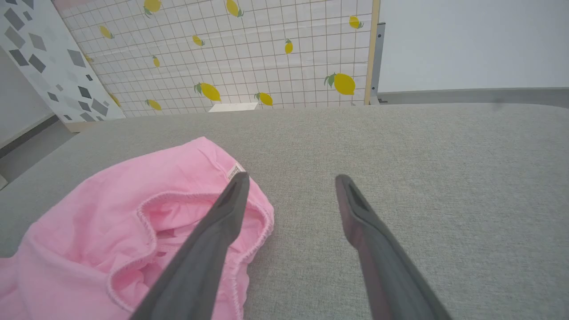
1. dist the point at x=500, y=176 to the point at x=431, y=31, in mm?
about 736 mm
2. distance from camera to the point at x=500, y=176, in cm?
about 22.6 cm
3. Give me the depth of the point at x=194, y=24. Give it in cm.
about 73.0 cm
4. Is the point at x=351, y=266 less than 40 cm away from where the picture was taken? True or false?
true
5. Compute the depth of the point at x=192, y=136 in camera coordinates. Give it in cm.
about 36.6 cm
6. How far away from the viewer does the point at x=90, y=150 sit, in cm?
about 38.9 cm
